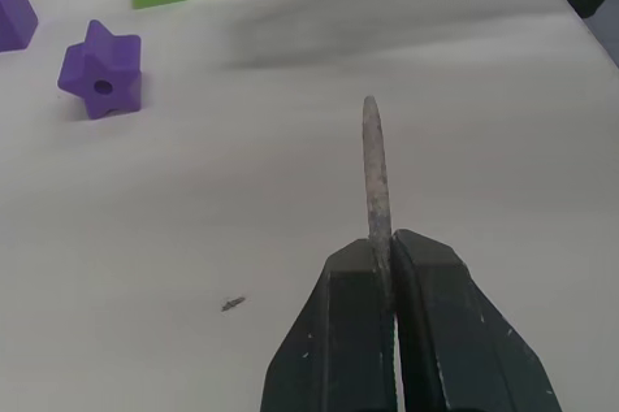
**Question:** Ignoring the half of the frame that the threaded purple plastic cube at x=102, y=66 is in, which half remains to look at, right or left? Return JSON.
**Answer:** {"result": "right"}

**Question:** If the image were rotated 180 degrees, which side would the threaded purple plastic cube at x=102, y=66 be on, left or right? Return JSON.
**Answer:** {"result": "right"}

